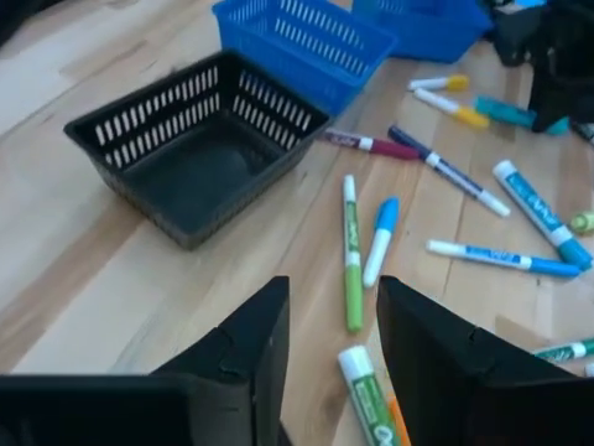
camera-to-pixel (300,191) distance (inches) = 13
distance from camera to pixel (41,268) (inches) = 10
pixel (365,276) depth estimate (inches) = 11
